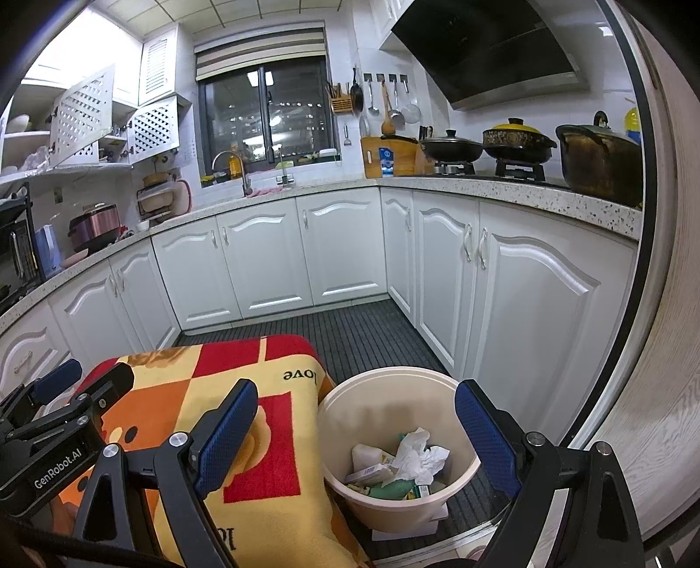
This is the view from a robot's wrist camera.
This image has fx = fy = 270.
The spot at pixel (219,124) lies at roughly 1.6 meters from the camera.
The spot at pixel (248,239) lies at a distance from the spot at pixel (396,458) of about 1.3 meters.
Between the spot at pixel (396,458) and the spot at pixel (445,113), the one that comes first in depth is the spot at pixel (396,458).
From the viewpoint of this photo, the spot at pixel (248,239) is 1.4 meters away.
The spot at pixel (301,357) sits 0.4 meters from the camera.
